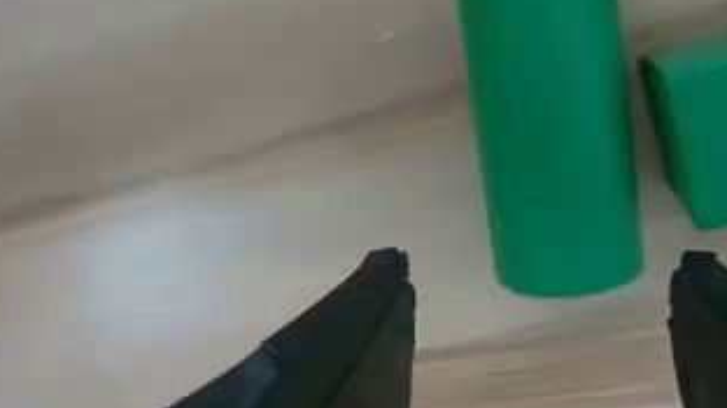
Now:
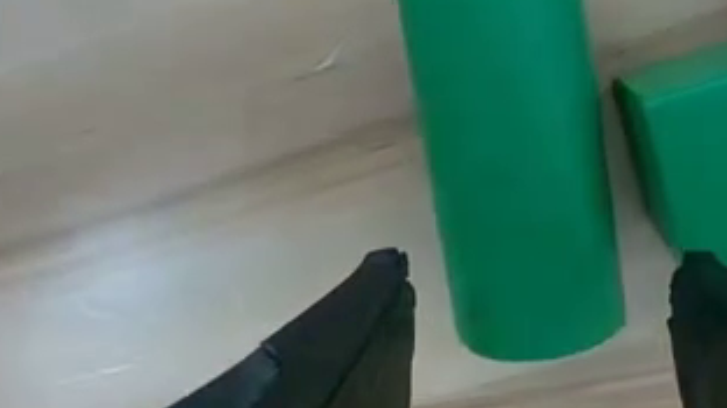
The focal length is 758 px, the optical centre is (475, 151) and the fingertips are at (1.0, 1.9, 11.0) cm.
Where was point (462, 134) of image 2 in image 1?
[508, 98]
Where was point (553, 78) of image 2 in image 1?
[587, 55]
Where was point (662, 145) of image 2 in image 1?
[681, 115]
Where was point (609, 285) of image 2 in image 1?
[629, 237]
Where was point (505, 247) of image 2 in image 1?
[540, 197]
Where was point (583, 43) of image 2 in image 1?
[615, 25]
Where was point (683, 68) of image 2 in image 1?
[703, 49]
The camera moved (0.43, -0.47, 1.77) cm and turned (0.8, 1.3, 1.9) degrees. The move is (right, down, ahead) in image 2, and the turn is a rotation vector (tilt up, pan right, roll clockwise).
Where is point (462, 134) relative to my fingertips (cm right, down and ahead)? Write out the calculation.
Match in image 1: (508, 98)
Lens distortion: small
With the camera's turn undone = (508, 98) rotated by (-0.8, -1.3, -1.9) degrees = (489, 108)
Disparity in x = 489 − 462 = 27 px
Pixels from centre = 489 − 475 = 14 px
Depth = (focal length × move right − pixels from centre × move ahead) ÷ disparity = (758 × 0.43 − 14 × 1.77) ÷ 27 = (325.94 − 24.78) ÷ 27 = 301.16 ÷ 27 = 11.2 cm
Right of the camera = (x − centre x) × depth ÷ focal length = (462 − 475) × 11.2 ÷ 758 = -0.2 cm
Down from the camera = (y − centre y) × depth ÷ focal length = (134 − 151) × 11.2 ÷ 758 = -0.3 cm
From the fingertips = (right, down, depth) − fingertips = (-0.2, -0.3, 11.2) − (1.0, 1.9, 11.0) = (-1.2, -2.2, 0.2) cm
Would closing now pinch that exact spot? no
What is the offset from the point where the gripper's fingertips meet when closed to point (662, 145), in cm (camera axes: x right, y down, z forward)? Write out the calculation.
Match in image 1: (681, 115)
Lens distortion: small
With the camera's turn undone = (681, 115) rotated by (-0.8, -1.3, -1.9) degrees = (661, 119)
Disparity in y = 119 − 145 = -26 px
Pixels from centre = 119 − 151 = -32 px
Depth = (focal length × move down − pixels from centre × move ahead) ÷ disparity = (758 × (-0.47) − (-32) × 1.77) ÷ (-26) = (-356.26 − (-56.64)) ÷ (-26) = -299.62 ÷ (-26) = 11.5 cm
Right of the camera = (x − centre x) × depth ÷ focal length = (662 − 475) × 11.5 ÷ 758 = 2.8 cm
Down from the camera = (y − centre y) × depth ÷ focal length = (145 − 151) × 11.5 ÷ 758 = -0.1 cm
From the fingertips = (right, down, depth) − fingertips = (2.8, -0.1, 11.5) − (1.0, 1.9, 11.0) = (1.8, -2.0, 0.5) cm
Would closing now pinch that exact spot? maybe
